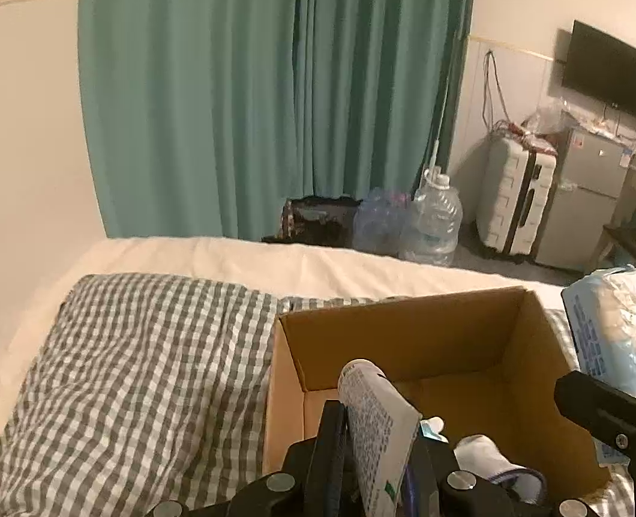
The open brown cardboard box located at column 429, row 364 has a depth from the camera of 32 cm.
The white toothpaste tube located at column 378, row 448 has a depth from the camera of 8 cm.
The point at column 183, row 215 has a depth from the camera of 109 cm.
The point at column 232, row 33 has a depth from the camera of 118 cm.
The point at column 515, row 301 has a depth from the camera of 28 cm.
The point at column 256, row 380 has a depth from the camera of 36 cm.
